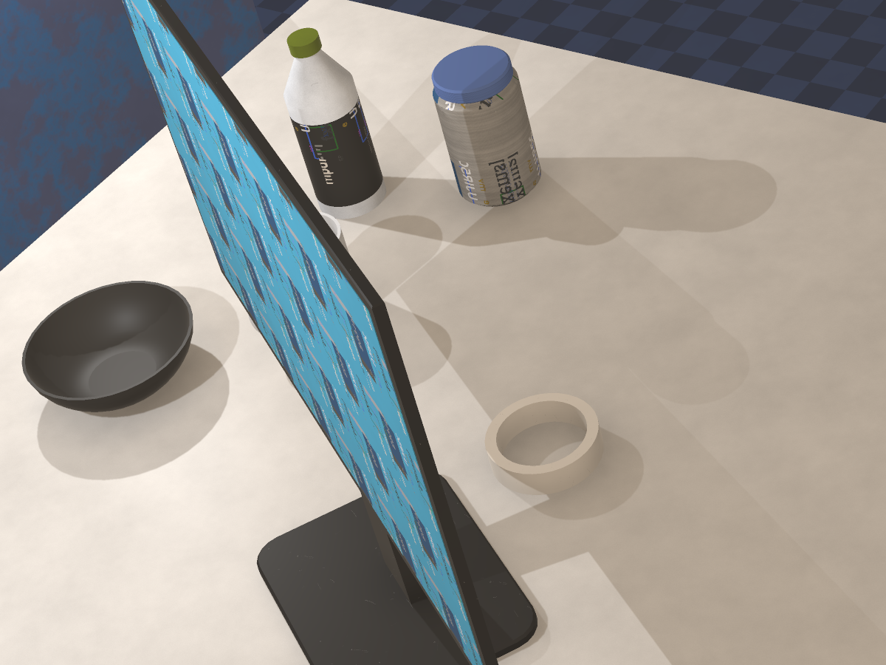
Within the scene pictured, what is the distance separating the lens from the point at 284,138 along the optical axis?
7.631 feet

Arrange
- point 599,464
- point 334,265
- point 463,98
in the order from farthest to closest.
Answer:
point 463,98 > point 599,464 > point 334,265

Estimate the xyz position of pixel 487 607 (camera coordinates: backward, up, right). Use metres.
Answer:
(-1.761, -0.211, 0.034)

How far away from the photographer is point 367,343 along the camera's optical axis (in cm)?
134.1

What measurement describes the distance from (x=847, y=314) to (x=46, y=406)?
0.722m

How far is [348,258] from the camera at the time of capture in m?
1.313

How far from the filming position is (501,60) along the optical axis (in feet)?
6.882

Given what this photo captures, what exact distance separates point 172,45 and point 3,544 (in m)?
0.564

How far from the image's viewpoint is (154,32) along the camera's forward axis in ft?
5.402

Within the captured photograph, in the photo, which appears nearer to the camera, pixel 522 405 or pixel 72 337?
pixel 522 405

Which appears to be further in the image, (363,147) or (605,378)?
(363,147)

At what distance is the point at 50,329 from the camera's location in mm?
2106

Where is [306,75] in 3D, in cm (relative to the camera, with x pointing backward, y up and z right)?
(-211.0, 23.6, -12.5)

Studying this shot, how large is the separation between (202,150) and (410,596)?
1.256 feet

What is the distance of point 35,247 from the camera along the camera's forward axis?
89.72 inches

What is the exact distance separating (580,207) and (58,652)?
643 millimetres

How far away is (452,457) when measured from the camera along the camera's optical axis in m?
1.913

